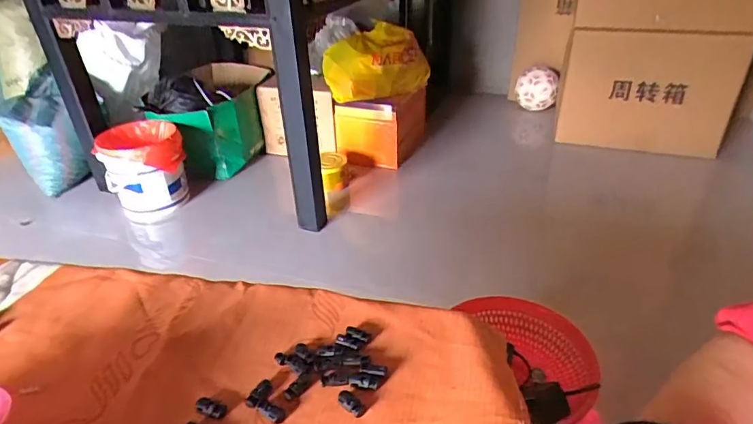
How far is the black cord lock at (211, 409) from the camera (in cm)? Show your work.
Edge pixels: (195, 402), (227, 412)
Actual size: about 3.1 cm
Size in the image = sqrt((227 - 195)^2 + (412 - 402)^2) = 34 px
Focal length: about 480 px
Depth = focal length * actual size / size in the image = 480 * 3.1 / 34 = 43.8 cm
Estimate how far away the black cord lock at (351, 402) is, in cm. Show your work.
Edge pixels: (340, 392), (363, 415)
Actual size: about 2.9 cm
Size in the image = sqrt((363 - 340)^2 + (415 - 392)^2) = 33 px
Depth = focal length * actual size / size in the image = 480 * 2.9 / 33 = 42.2 cm
